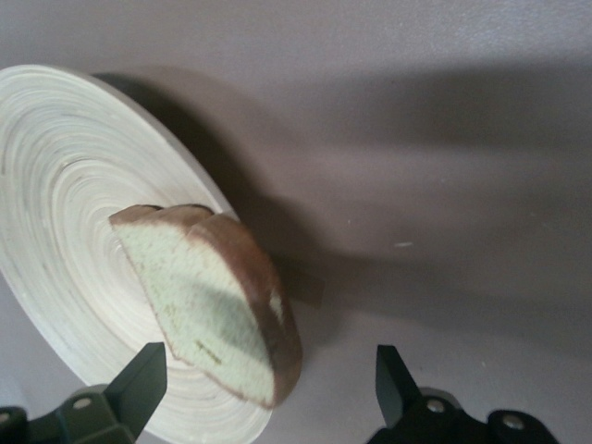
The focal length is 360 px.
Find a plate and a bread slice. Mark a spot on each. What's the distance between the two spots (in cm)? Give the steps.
Plate: pixel (85, 154), depth: about 23.7 cm
Bread slice: pixel (210, 282), depth: about 16.7 cm
Difference in the image plane: about 12.5 cm
Depth difference = 23.7 - 16.7 = 7.0 cm
Total distance = sqrt(difference in the image plane^2 + depth difference^2) = sqrt(12.5^2 + 7.0^2) = 14.3 cm
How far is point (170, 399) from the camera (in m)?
0.307
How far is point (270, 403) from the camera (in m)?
0.180
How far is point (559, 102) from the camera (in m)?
0.132
